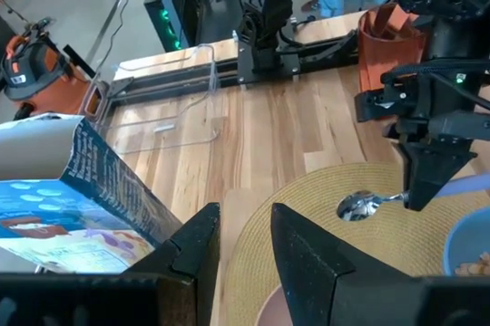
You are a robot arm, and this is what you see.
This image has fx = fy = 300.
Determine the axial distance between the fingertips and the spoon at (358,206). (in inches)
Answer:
Roughly 8.3 inches.
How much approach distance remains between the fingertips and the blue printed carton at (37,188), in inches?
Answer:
Roughly 4.4 inches.
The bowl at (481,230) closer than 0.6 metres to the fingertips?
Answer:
Yes.
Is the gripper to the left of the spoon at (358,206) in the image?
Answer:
Yes.
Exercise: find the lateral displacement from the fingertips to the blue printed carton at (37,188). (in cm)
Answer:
15.6 centimetres left.
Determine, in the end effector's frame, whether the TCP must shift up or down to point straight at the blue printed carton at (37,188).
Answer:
Down.
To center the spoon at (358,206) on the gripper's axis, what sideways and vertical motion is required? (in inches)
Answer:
5.9 inches right; 4.3 inches down.
